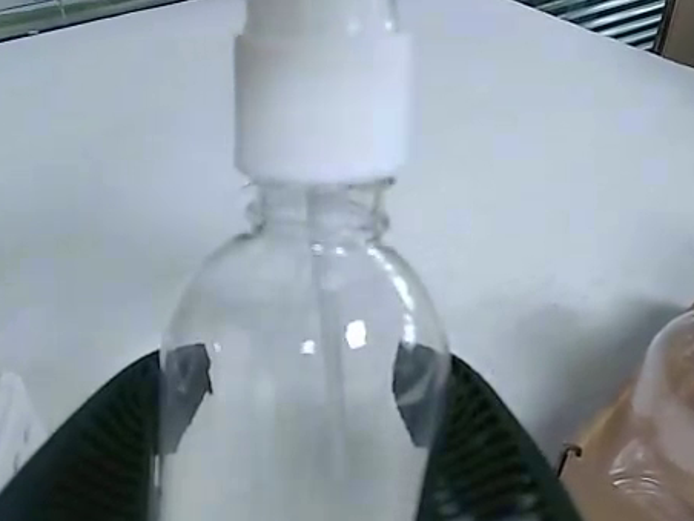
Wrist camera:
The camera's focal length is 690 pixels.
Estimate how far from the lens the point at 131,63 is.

Around 51.1cm.

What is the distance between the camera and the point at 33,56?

Around 52.0cm.

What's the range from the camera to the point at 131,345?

Around 29.7cm.

